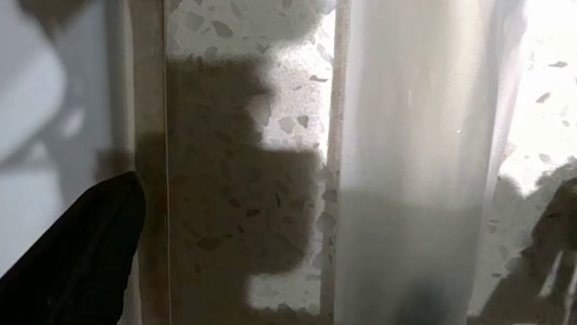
Query: how far behind pixel column 100, row 249, depth-wise, is pixel column 239, row 181, in inches?
Result: About 1.3 inches
Query: Which has the larger depth value, pixel column 92, row 231 or pixel column 315, row 187?
Result: Pixel column 315, row 187
Query: Find the distance between pixel column 418, row 68 and the camera. Use inches.
Result: About 4.4 inches
Query: Distance between pixel column 418, row 68 and pixel column 315, row 187 please
Use inches.
Result: About 1.4 inches
Query: how far away is pixel column 74, row 97 from the camera in this shot
Use inches.
Result: About 14.4 inches
